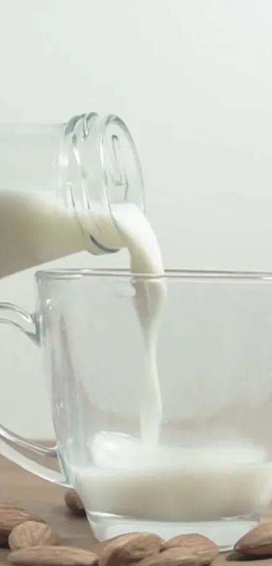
| the bottle mouth located at (99,172) distance from viewpoint | 19.2 inches. |
| sensor-to-almond located at (32,535) distance | 17.0 inches. |
| the point at (76,431) range from camera | 17.2 inches. |
